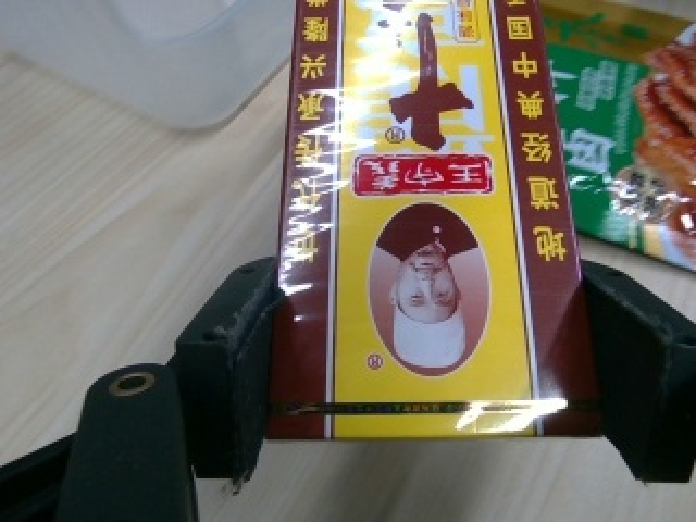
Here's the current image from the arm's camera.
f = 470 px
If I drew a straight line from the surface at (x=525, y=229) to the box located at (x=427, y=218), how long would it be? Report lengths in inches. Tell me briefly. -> About 0.7 in apart.
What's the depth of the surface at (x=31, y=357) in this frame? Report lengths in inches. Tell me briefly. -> Maybe 6.4 in.
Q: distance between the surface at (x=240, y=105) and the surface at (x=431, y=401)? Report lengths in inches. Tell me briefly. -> Roughly 7.1 in in a straight line.
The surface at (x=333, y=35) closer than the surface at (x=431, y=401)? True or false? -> false
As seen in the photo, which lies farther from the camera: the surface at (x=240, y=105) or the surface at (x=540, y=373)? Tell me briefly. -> The surface at (x=240, y=105).
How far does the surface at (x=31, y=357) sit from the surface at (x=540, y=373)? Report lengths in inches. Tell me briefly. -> Approximately 6.4 in.
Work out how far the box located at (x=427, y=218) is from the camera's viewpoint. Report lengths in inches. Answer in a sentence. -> It's 3.5 in away.
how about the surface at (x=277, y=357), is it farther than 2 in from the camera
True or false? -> true
